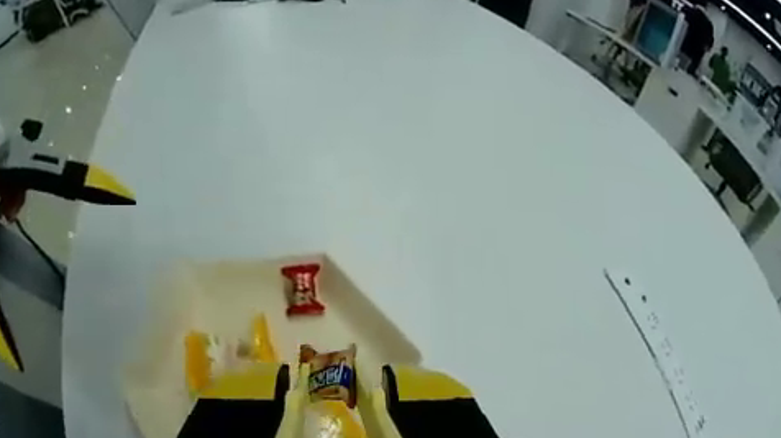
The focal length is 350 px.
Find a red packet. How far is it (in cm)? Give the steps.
Location: (301, 278)
Edges: (300, 266), (305, 313)
Size in pixels = √((305 − 300)² + (313 − 266)²) = 47 px
Actual size ≈ 3.9 cm
Distance = focal length × actual size / size in pixels = 350 × 3.9 / 47 = 29.0 cm
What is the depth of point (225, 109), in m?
0.480
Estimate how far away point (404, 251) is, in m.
0.330
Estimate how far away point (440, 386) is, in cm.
8.3
